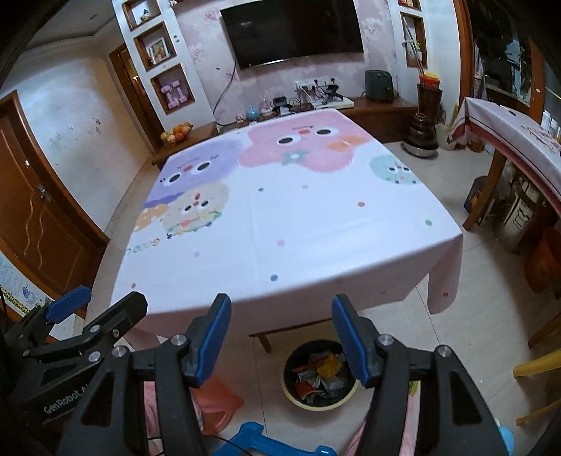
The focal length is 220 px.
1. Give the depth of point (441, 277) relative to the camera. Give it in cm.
Around 31.6 centimeters.
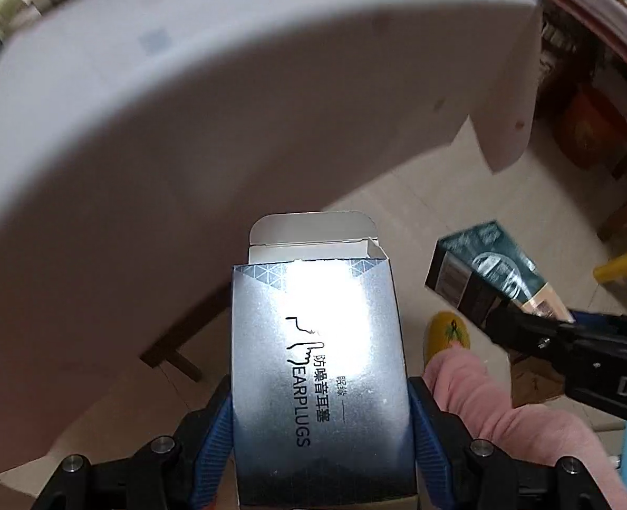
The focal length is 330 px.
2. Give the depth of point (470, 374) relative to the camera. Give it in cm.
Around 51.2 centimeters.
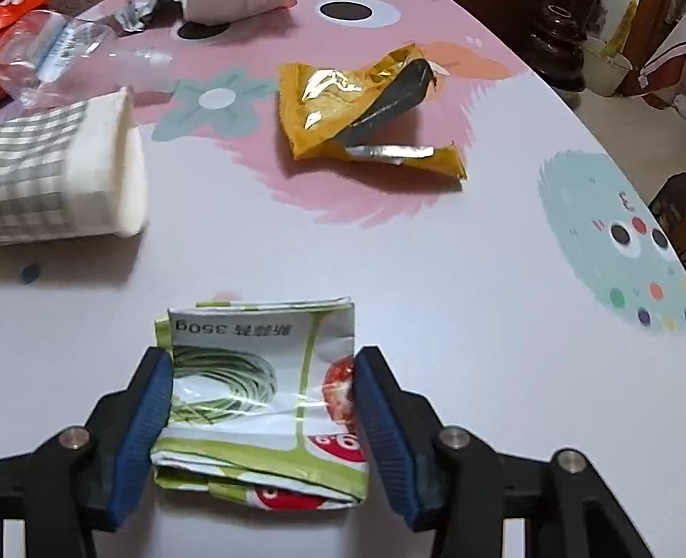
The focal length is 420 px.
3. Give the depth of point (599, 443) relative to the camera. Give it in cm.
Around 12.6 centimeters.
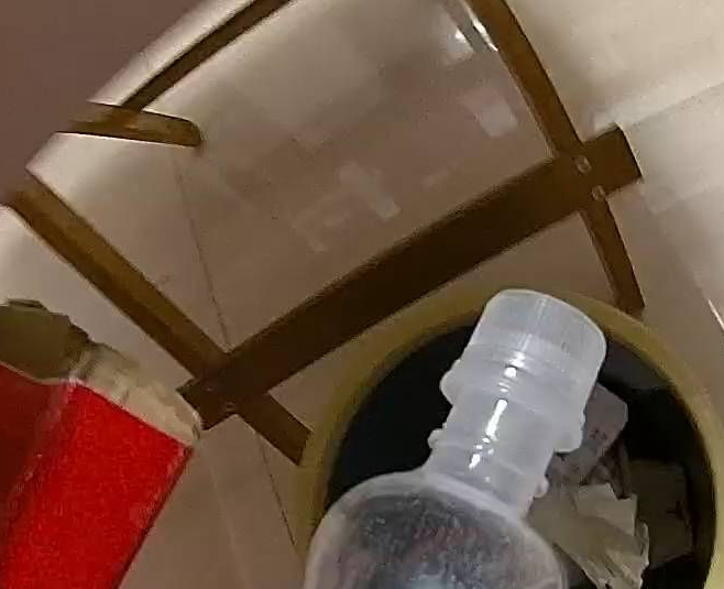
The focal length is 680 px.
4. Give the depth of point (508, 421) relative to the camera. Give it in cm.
Around 11.6 centimeters.
